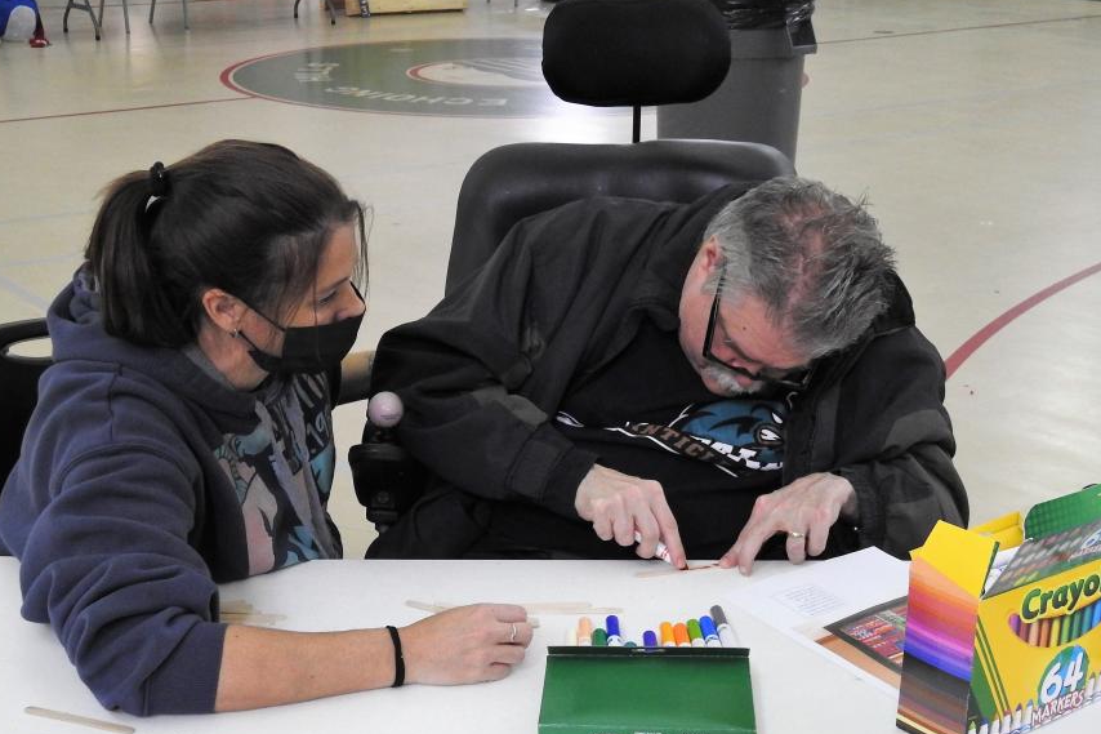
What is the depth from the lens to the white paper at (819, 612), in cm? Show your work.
Opposite edges: (730, 596), (898, 689)
Actual span across the line of sight ≈ 22.5 cm
Span in the image = √((898 − 730)² + (689 − 596)²) = 192 px
Focal length ≈ 1310 px
Distance = focal length × actual span / span in the image = 1310 × 22.5 / 192 = 153.5 cm
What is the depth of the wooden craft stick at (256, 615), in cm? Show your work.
Opposite edges: (219, 611), (285, 617)
Actual span across the line of sight ≈ 7.4 cm
Span in the image = √((285 − 219)² + (617 − 611)²) = 66 px
Distance = focal length × actual span / span in the image = 1310 × 7.4 / 66 = 146.9 cm
